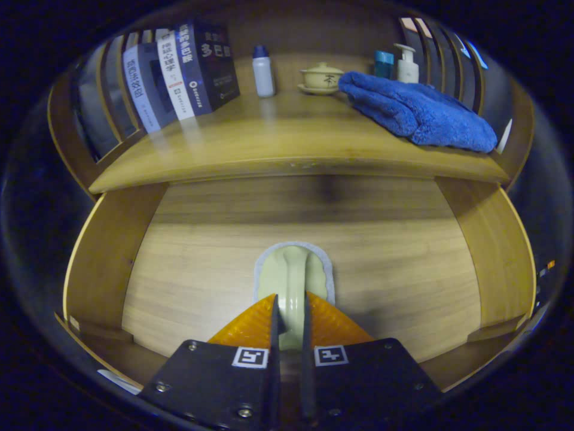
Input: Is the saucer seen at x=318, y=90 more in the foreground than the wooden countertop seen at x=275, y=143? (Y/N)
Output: N.
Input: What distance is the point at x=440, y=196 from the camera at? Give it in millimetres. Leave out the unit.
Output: 246
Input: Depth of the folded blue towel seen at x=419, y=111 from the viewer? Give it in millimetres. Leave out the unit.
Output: 115
